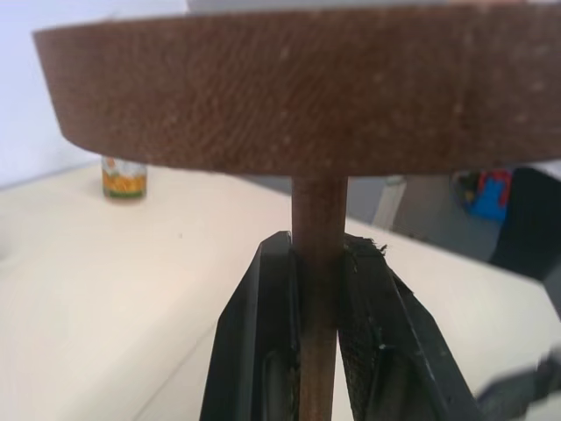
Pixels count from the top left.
- nearer item, pixel (330, 318) vs pixel (364, 21): pixel (364, 21)
- pixel (234, 160) distance from viewpoint: 5.5 centimetres
- pixel (88, 108) ↔ pixel (234, 160) distance: 3.0 centimetres
- closer one (pixel (313, 185), pixel (110, 204)): pixel (313, 185)
- pixel (364, 21) / pixel (110, 204) distance: 52.3 centimetres
- Euclidean pixel (330, 318)–pixel (107, 130): 6.4 centimetres
